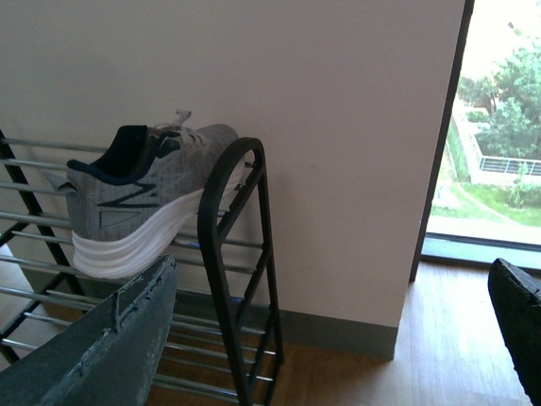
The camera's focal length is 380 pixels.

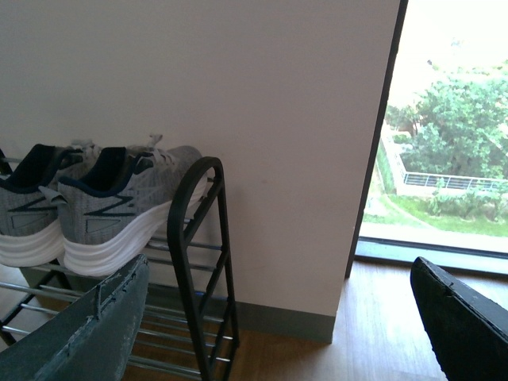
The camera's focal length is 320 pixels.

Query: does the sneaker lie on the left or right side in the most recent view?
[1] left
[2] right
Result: 1
